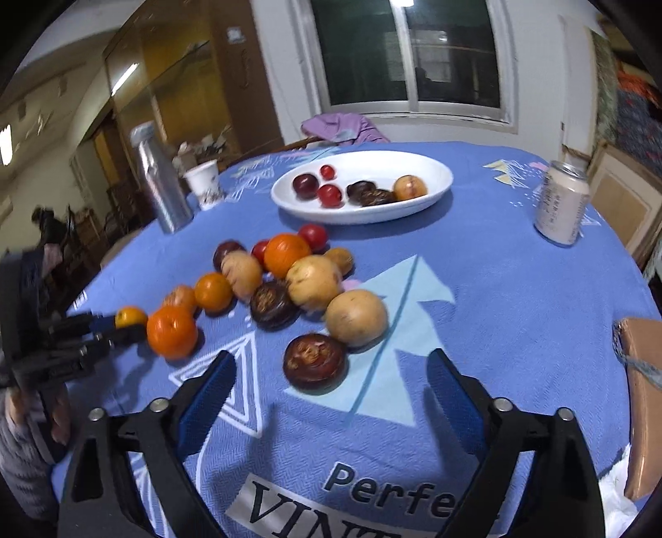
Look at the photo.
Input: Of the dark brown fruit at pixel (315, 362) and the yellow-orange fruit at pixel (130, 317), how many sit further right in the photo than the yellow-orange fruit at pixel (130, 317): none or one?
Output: one
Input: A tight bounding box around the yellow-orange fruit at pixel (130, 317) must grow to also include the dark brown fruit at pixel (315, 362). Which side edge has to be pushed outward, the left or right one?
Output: right
